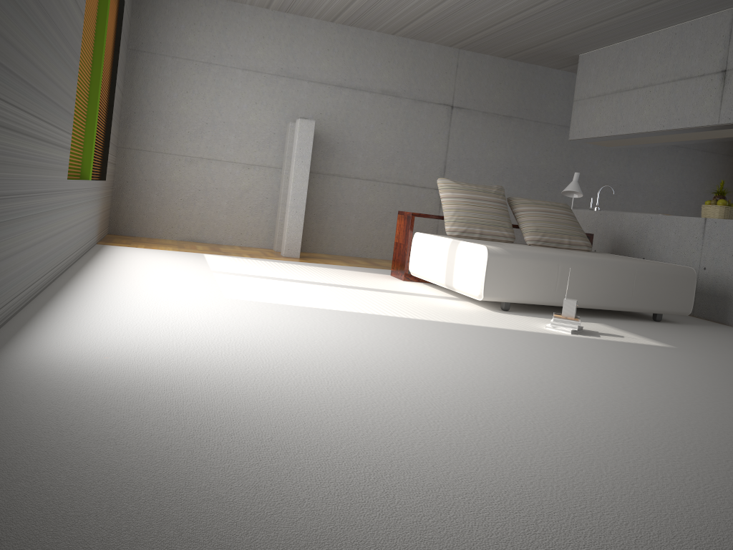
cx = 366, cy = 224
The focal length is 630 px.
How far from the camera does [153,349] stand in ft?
9.00

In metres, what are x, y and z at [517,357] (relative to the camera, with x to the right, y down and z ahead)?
(0.83, 0.73, 3.46)

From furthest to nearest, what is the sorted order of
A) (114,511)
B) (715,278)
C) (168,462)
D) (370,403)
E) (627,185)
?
(627,185) > (715,278) > (370,403) > (168,462) > (114,511)

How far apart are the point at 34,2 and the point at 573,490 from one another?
2830 millimetres

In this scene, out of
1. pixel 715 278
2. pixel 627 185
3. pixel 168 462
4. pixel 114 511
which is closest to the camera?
pixel 114 511

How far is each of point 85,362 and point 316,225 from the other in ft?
20.6

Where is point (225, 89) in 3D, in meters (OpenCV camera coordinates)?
(-1.83, -1.74, 8.21)

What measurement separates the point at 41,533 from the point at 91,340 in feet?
5.27

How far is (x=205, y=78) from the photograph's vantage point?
8.13 metres

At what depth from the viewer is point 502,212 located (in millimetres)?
6605

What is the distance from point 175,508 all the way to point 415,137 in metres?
7.94

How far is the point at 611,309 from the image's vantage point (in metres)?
5.45

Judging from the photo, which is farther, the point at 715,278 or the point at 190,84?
the point at 190,84

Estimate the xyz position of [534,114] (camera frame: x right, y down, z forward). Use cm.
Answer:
(255, -166, 961)

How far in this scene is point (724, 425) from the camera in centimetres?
262

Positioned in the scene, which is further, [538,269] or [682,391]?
[538,269]

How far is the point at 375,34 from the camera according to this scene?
346 inches

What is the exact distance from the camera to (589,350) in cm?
392

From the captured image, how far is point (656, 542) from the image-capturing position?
1530mm

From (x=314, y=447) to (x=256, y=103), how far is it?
6.99 metres

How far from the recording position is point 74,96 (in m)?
4.10

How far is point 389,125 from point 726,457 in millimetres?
7130

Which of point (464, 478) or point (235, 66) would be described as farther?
point (235, 66)
